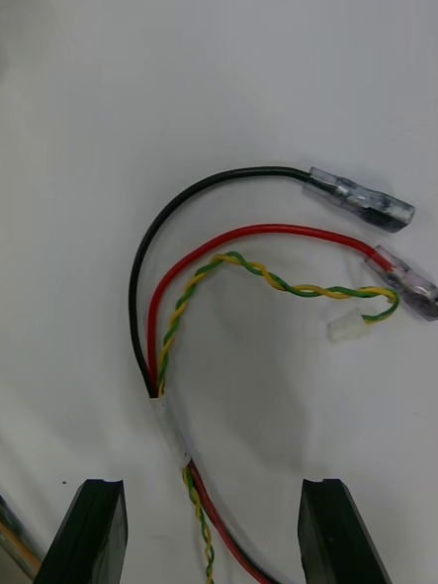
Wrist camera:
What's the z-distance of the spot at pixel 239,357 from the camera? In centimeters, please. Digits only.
10.0
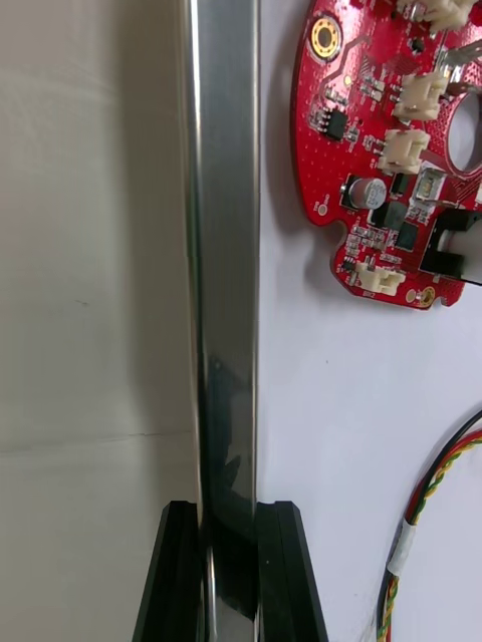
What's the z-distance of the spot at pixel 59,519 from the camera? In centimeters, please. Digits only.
12.7
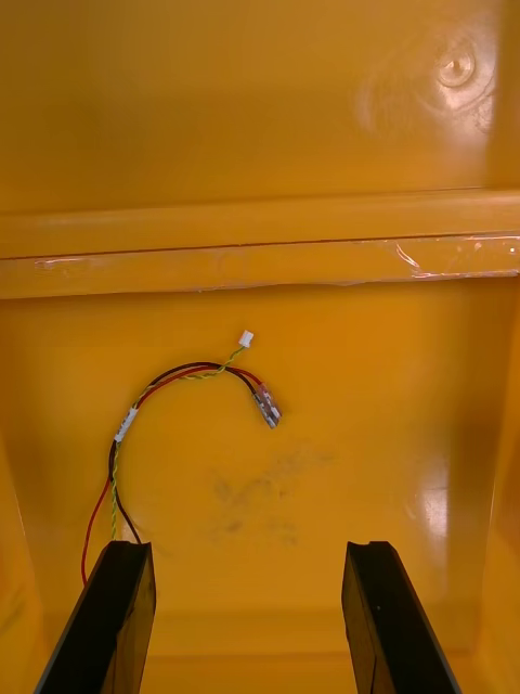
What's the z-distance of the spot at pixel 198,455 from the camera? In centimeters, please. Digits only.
25.8
